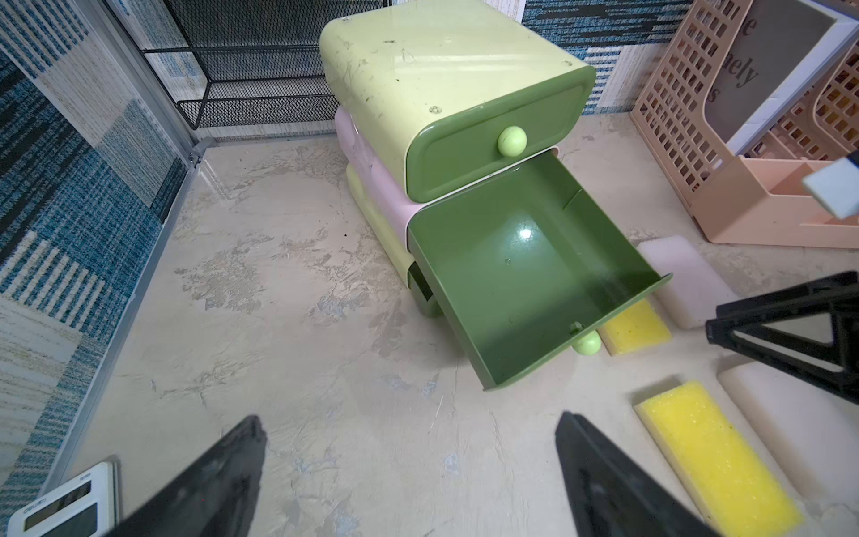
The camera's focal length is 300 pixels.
The yellow sponge at <741, 498>: still ahead of the fingertips after they advance 0.042 meters in the direction they face? True or false? true
The yellow sponge at <741, 498>, left or right of the fingertips, and how much, in m? Reply in plain English. Approximately 0.290 meters right.
wrist cam says up or down from the gripper's centerline for the yellow sponge at <741, 498>? Reply in plain English. Down, in its own frame.
